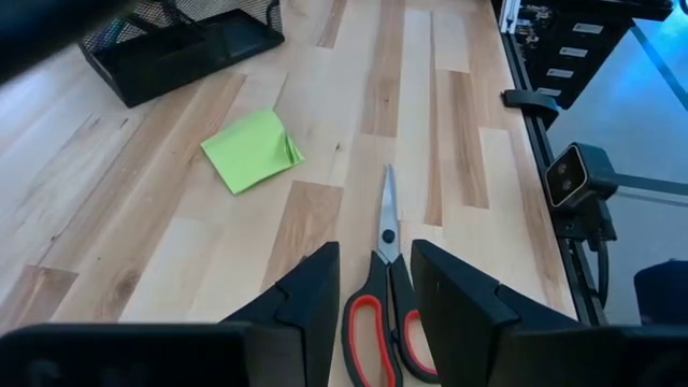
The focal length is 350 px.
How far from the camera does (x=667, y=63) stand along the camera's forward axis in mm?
2149

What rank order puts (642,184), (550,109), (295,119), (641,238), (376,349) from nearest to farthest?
(376,349) → (295,119) → (550,109) → (641,238) → (642,184)

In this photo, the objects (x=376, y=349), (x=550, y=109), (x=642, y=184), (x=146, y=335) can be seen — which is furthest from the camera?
(x=642, y=184)

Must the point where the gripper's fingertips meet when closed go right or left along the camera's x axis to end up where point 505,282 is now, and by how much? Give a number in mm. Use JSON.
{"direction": "right", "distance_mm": 114}

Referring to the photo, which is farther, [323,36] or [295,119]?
[323,36]

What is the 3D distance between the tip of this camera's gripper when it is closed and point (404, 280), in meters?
0.16

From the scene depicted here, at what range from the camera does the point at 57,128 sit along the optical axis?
13.19 inches

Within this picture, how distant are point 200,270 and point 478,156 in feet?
0.91

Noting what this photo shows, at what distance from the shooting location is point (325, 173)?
12.77 inches

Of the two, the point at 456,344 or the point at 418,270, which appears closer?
the point at 456,344

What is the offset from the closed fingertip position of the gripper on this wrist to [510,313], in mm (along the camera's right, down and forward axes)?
(19, 2, -48)

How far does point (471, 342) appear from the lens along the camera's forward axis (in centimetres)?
6.7

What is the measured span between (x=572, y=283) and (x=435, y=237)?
0.11 metres

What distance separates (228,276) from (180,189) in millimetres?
98

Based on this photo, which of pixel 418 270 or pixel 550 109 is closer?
pixel 418 270

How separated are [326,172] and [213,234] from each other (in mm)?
113

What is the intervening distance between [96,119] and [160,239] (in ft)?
0.56

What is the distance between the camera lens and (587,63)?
63.3 cm

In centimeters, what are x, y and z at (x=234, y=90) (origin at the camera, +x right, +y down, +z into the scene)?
(-12.5, -11.9, 38.9)

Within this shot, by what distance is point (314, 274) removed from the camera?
0.261 feet

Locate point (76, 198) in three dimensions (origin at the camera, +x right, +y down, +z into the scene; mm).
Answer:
(-226, 1, 288)

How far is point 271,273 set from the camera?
0.26 metres

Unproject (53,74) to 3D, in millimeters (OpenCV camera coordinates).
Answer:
(-327, -136, 383)

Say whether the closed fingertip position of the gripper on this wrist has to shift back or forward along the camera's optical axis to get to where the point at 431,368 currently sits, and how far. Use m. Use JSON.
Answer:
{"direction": "forward", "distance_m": 0.118}

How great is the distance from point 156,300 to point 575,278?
31.8cm

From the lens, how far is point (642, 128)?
5.716 ft

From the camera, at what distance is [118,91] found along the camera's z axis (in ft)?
1.15
